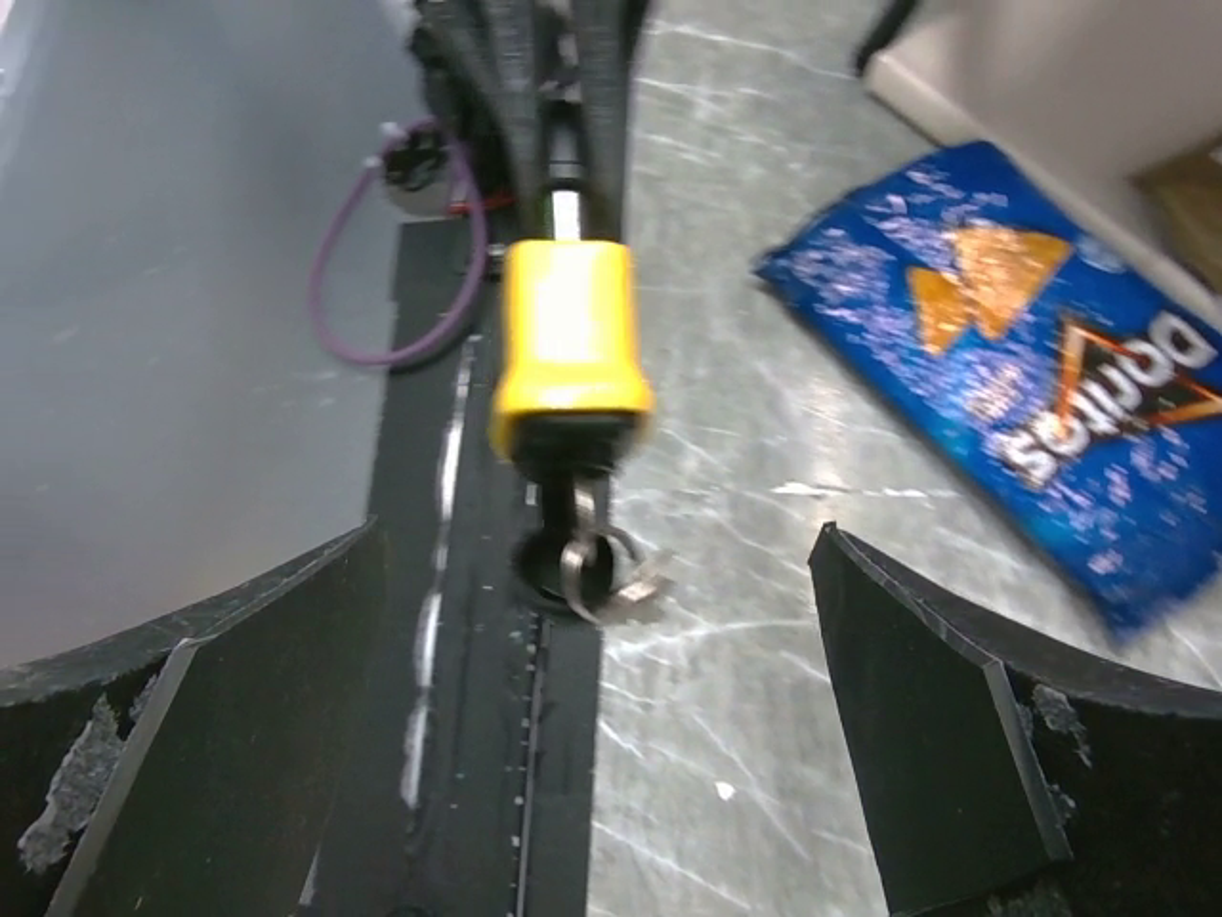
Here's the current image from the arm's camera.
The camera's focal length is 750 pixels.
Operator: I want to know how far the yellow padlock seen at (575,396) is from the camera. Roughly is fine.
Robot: 13 cm
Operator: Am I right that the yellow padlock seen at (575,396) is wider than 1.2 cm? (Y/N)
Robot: Y
